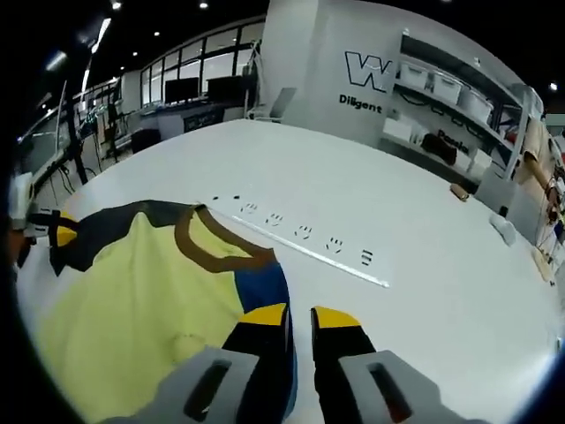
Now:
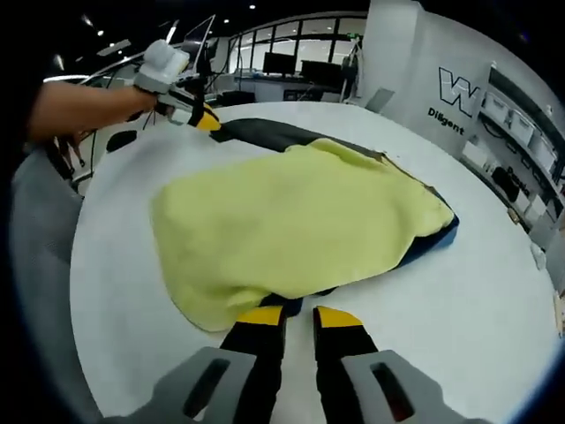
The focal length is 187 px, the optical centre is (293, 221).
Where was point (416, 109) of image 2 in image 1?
[324, 100]
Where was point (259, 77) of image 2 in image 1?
[161, 110]
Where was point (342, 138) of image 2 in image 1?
[163, 198]
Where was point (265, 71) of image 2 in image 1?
[167, 102]
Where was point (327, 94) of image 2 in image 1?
[229, 110]
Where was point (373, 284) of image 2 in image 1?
out of view
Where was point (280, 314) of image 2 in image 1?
on the gripper
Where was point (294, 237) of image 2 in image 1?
out of view
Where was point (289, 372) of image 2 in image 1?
out of view
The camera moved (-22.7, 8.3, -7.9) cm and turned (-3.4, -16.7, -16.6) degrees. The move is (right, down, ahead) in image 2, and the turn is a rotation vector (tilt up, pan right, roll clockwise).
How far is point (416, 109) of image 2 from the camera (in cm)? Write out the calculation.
In image 1: (324, 100)
Lens distortion: too large to triangulate
Depth by eye ≈ 168.5 cm
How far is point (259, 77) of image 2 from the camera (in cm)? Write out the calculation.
In image 1: (161, 110)
Lens distortion: too large to triangulate
Depth by eye ≈ 190.2 cm
